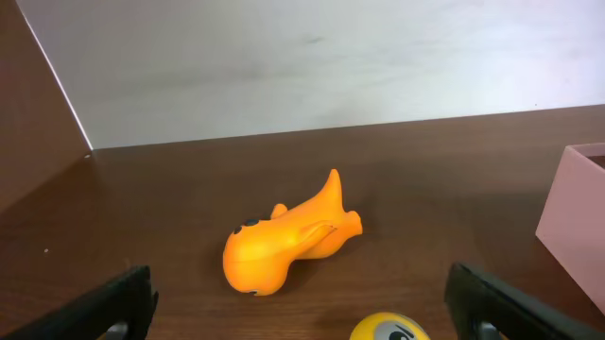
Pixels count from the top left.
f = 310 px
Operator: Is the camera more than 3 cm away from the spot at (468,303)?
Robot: yes
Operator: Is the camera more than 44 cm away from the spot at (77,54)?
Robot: yes
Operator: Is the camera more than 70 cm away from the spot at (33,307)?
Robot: no
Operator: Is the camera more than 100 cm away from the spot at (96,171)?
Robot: no
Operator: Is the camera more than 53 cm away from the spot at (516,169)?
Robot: no
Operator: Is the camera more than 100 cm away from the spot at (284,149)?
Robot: no
